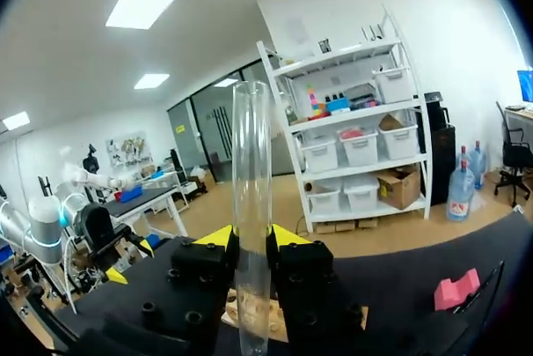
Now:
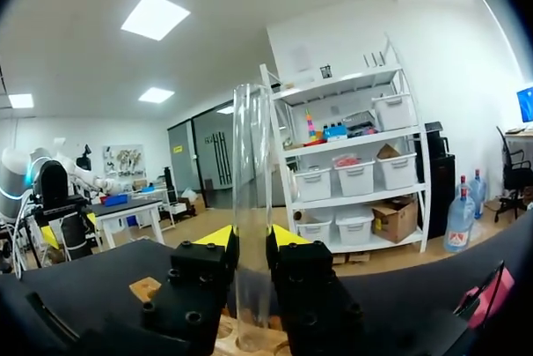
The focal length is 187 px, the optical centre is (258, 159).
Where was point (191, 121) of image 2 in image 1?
[190, 99]
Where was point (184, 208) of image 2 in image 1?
[195, 186]
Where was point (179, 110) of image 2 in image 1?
[177, 90]
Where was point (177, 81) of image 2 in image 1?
[170, 64]
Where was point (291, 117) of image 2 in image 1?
[292, 90]
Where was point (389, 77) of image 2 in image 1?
[388, 48]
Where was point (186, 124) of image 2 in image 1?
[185, 103]
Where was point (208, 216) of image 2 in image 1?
[219, 190]
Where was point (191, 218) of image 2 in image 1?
[203, 196]
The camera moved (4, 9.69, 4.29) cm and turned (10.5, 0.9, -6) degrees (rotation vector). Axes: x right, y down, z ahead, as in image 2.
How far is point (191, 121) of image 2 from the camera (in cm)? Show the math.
In image 1: (190, 99)
Lens distortion: too large to triangulate
Depth by eye ≈ 427.9 cm
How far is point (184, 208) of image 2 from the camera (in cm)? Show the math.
In image 1: (195, 186)
Lens distortion: too large to triangulate
Depth by eye ≈ 343.7 cm
